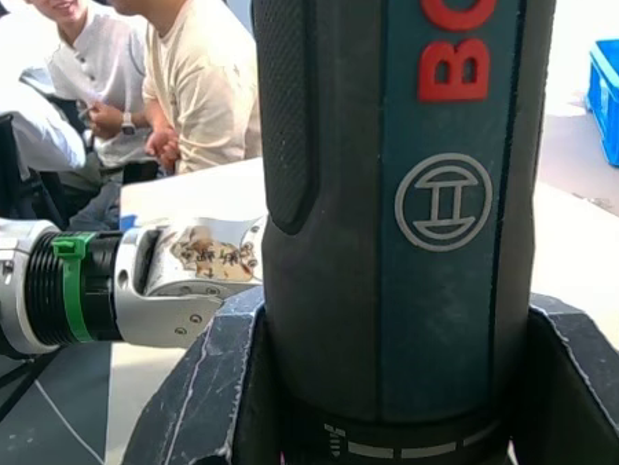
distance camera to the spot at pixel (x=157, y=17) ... 104.2 centimetres.
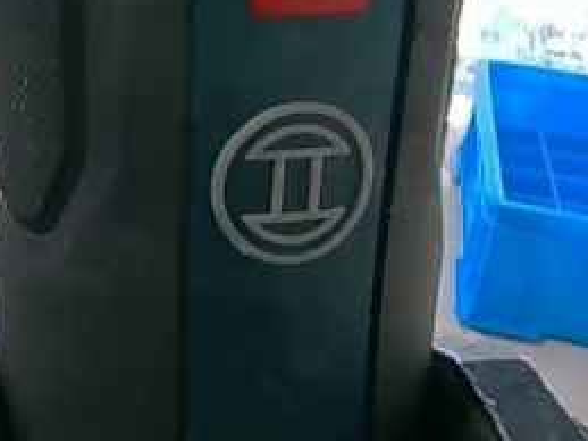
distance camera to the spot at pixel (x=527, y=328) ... 50.1 centimetres.
